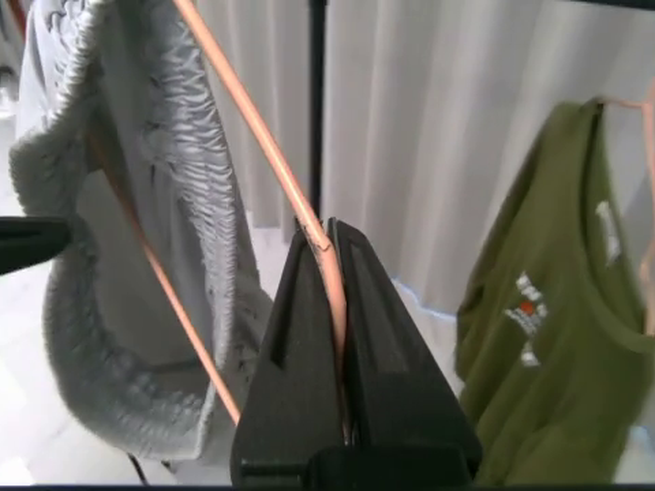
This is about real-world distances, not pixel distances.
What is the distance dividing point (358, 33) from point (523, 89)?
0.452m

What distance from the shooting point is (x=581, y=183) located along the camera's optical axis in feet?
1.587

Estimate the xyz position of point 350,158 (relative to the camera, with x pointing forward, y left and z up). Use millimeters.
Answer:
(1451, -71, 285)

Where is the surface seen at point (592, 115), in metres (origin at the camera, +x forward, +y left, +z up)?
(0.500, -0.288, 0.143)

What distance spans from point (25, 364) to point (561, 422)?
58.66 inches

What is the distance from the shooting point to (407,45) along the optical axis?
1116mm

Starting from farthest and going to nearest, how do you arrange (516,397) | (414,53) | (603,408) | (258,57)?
(258,57), (414,53), (516,397), (603,408)

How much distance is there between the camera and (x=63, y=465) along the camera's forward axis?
109.5 cm

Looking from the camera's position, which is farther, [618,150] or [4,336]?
[4,336]

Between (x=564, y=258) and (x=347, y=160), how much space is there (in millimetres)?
1046

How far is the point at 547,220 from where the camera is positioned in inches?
20.50

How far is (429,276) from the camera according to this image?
1.481 m

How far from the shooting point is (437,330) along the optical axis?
58.71 inches

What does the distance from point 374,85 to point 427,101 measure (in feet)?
0.511

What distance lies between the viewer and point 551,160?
1.789 ft

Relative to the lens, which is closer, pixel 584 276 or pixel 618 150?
pixel 584 276

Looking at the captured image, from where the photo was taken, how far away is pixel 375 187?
1408 mm

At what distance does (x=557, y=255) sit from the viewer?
488 millimetres

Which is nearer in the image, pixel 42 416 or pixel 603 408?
pixel 603 408

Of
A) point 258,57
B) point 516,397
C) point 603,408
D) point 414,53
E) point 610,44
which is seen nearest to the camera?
point 603,408

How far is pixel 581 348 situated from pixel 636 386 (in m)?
0.058

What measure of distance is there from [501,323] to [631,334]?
8.69 inches

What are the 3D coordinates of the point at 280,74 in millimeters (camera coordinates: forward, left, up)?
(1392, 152, 548)
